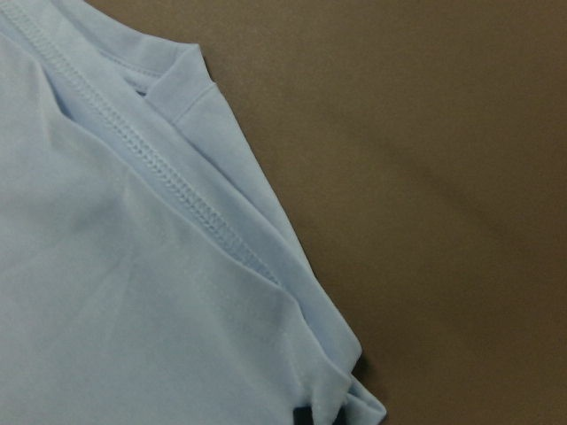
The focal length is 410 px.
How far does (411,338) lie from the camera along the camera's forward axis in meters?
0.153

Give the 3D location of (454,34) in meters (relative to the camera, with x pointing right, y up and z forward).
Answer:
(0.067, 0.070, 0.162)

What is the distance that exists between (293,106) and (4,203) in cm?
13.1

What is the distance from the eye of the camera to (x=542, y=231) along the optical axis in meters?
0.151

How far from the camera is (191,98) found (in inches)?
6.73

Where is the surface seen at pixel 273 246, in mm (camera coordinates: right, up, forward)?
(-4, -14, 161)

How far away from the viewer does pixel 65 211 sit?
17.3 cm

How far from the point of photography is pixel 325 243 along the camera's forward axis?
0.528ft

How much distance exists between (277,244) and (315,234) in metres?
0.016

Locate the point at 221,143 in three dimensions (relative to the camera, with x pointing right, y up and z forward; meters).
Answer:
(-0.026, 0.028, 0.168)

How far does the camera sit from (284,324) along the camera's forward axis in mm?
157

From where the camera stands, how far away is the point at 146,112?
6.81 inches

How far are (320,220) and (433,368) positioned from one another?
6.9 centimetres

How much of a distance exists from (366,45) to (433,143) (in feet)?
0.159

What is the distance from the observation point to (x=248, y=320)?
16.0cm

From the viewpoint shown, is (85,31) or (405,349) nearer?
(405,349)

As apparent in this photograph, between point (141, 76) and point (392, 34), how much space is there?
0.107 m

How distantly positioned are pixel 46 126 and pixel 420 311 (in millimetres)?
174

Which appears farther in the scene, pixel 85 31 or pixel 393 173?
pixel 85 31

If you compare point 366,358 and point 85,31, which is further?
point 85,31

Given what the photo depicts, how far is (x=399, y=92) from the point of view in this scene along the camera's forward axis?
163 mm
